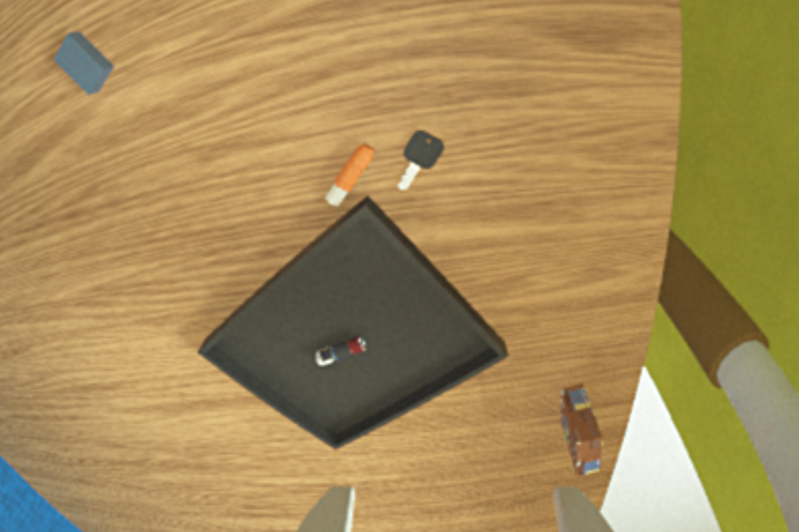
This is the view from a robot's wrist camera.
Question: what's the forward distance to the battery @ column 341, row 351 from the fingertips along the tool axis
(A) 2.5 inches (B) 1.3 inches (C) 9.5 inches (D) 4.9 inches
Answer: C

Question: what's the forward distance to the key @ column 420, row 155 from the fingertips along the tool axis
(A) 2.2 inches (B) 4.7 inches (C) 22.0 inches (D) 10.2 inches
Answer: D

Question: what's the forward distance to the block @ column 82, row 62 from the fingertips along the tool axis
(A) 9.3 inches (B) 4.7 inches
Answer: A

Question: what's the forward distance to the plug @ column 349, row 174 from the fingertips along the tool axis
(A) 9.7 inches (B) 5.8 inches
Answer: A

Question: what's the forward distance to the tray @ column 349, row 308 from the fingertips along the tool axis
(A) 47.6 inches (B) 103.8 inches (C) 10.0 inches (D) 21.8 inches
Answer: C

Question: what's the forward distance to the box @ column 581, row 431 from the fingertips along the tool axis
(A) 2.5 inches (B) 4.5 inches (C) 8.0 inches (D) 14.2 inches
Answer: C

